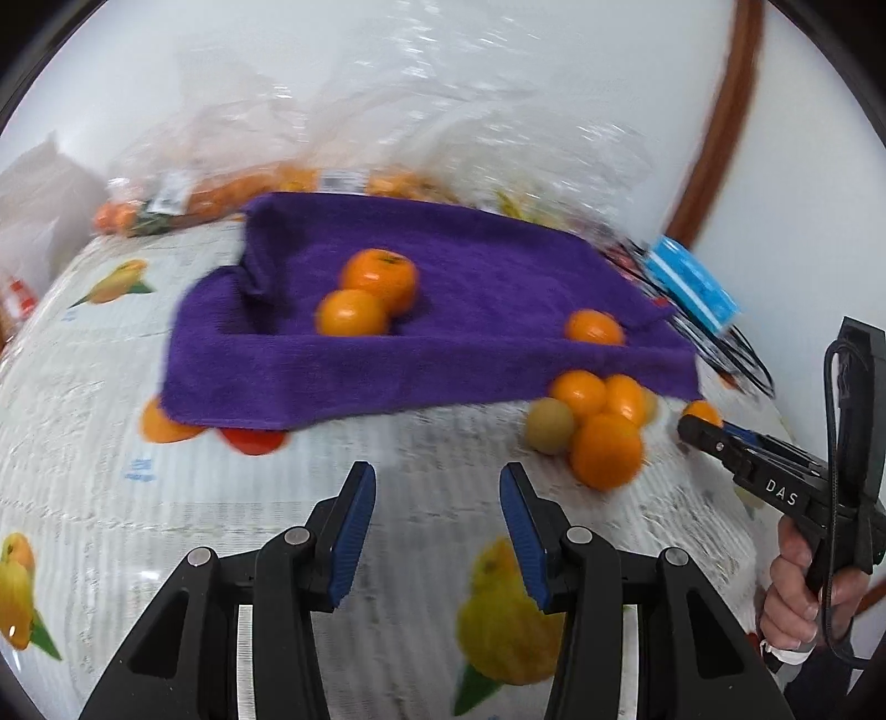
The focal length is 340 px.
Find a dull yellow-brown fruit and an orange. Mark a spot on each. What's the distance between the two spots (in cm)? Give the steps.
Dull yellow-brown fruit: pixel (549, 421), depth ≈ 15.8 cm
Orange: pixel (346, 313), depth ≈ 15.6 cm
Gap in the image plane ≈ 11.0 cm
Depth gap = 15.8 - 15.6 = 0.2 cm
Distance = √(gap in the image plane² + depth gap²) = √(11.0² + 0.2²) = 11.0 cm
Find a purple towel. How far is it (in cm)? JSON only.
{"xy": [503, 283], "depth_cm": 27.7}
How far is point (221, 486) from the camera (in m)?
0.114
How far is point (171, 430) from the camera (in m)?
0.121
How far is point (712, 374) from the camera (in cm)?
29.2
